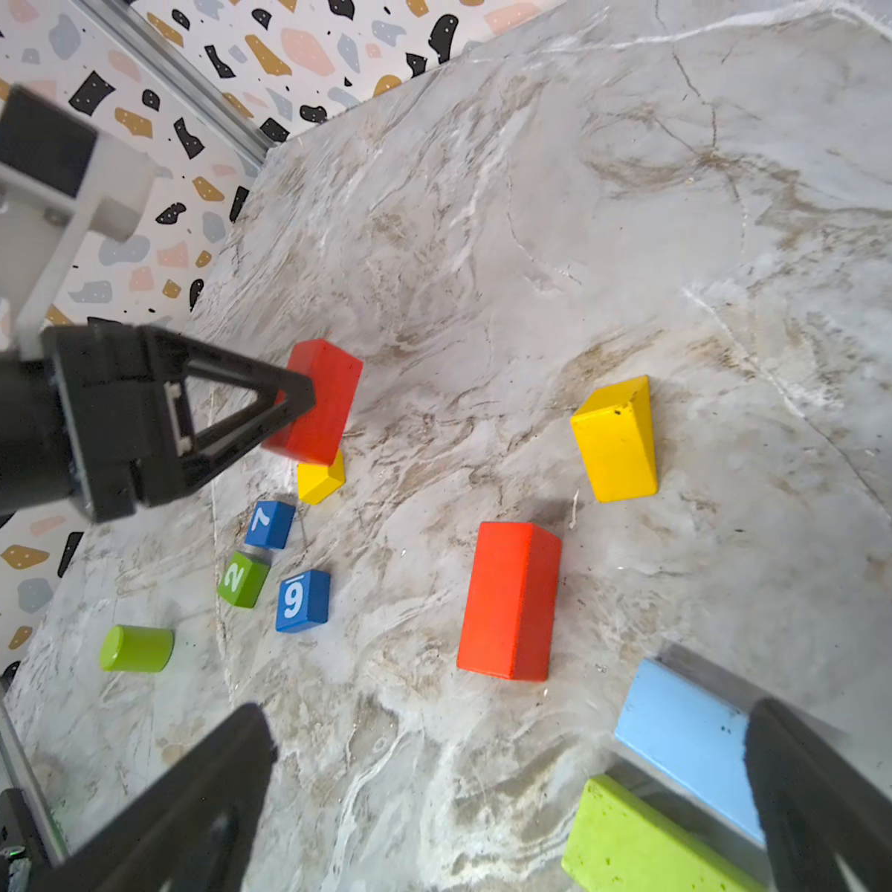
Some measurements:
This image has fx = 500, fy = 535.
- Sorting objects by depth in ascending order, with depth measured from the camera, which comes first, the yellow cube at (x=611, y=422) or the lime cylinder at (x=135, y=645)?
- The yellow cube
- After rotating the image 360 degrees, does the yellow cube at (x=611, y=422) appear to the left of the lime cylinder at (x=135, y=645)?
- No
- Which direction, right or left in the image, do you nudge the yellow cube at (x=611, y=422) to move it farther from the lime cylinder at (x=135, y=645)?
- Right
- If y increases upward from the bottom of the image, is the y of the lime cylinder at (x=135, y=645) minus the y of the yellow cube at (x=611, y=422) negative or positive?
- Negative
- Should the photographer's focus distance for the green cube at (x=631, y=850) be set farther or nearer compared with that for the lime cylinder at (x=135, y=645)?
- Nearer
